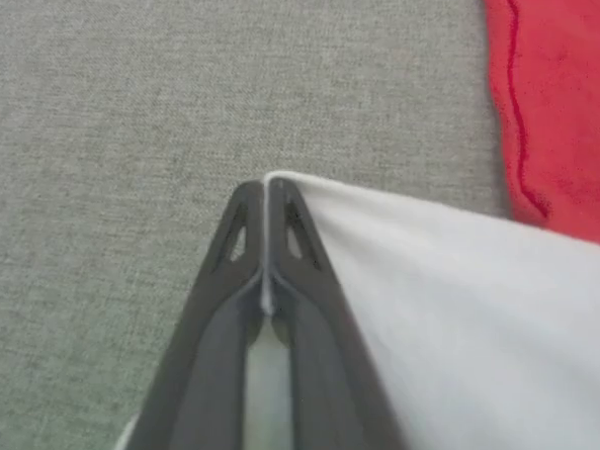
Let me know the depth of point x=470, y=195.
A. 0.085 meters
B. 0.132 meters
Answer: B
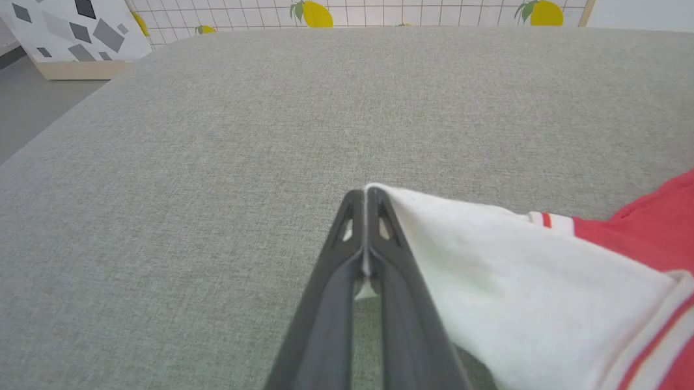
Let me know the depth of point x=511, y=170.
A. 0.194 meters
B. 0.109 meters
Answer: A
